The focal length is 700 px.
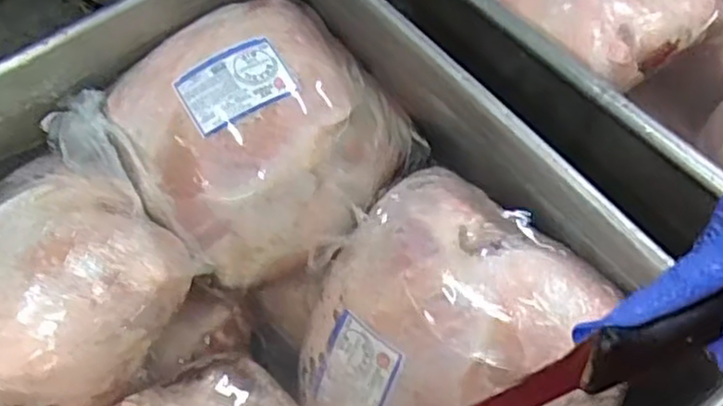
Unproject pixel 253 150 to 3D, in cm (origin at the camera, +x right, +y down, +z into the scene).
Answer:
(-10.6, -5.2, 68.7)

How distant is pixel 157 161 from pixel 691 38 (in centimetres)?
61.7

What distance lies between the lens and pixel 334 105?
0.720 meters

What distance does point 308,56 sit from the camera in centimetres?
72.8

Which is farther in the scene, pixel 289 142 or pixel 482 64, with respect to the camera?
pixel 482 64

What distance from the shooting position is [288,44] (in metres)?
0.726

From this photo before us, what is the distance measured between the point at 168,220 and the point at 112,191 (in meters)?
0.060

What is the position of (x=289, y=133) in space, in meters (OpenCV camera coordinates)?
(-0.071, -0.068, 0.691)

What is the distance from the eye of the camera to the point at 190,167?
705 millimetres

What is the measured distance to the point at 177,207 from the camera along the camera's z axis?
27.58 inches

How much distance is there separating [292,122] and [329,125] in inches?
1.53

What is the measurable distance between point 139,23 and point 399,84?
0.293 metres

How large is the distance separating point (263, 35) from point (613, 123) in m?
0.356

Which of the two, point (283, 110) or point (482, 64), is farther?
point (482, 64)

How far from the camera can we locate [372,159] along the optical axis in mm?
715

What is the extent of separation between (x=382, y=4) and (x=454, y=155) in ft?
0.574

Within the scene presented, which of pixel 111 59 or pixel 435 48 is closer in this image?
pixel 435 48

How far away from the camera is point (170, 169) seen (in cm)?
70.8

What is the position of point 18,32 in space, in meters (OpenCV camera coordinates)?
(-0.889, -0.442, 1.813)

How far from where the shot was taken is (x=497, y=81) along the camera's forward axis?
0.804 meters

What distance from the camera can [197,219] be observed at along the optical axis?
2.300 feet
